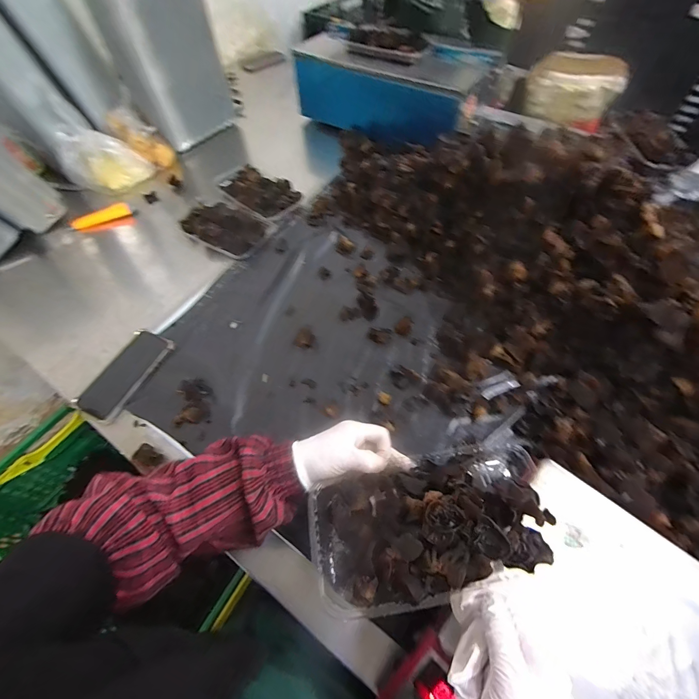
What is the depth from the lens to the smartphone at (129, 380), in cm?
57.0
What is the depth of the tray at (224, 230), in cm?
73.9
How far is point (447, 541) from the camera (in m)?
0.31
